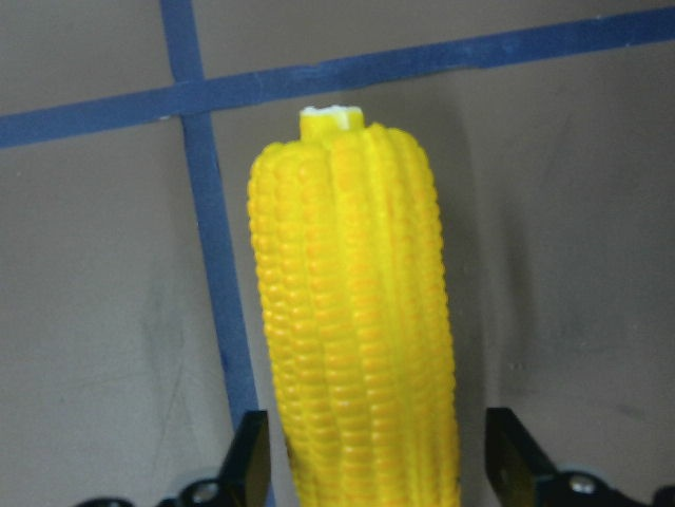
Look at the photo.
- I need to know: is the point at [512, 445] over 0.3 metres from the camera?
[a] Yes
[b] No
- [b] No
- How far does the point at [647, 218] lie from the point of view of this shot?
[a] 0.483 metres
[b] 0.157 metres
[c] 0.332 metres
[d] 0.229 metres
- [b] 0.157 metres
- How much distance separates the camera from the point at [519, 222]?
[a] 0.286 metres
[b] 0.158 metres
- [b] 0.158 metres
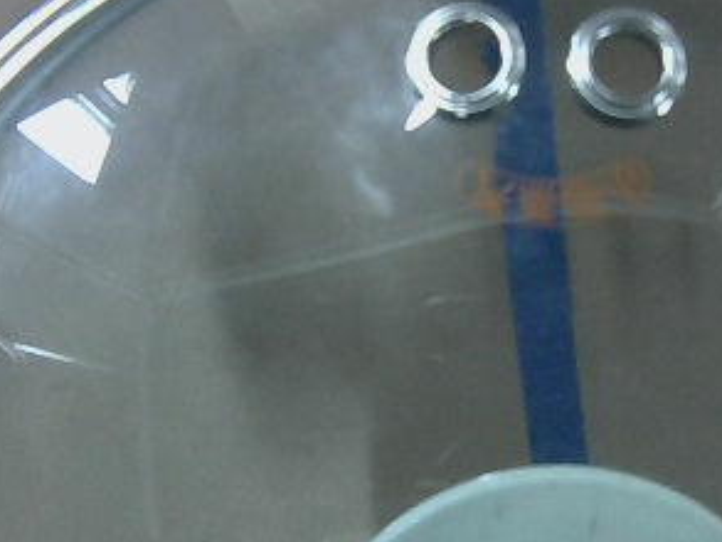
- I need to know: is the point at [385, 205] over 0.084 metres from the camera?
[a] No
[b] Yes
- [b] Yes
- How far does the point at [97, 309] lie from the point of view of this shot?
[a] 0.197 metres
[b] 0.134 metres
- [a] 0.197 metres
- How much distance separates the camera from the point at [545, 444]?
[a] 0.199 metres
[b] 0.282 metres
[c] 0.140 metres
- [a] 0.199 metres
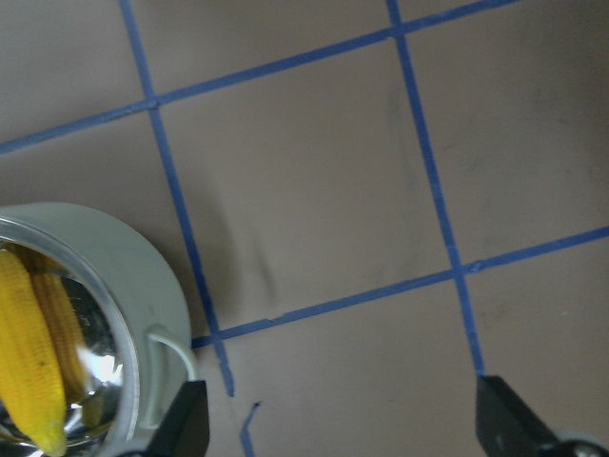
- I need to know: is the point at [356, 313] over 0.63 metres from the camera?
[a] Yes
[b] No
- [b] No
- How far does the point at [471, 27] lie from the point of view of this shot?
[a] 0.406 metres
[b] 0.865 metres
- [a] 0.406 metres
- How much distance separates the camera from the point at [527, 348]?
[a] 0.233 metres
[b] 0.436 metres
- [b] 0.436 metres
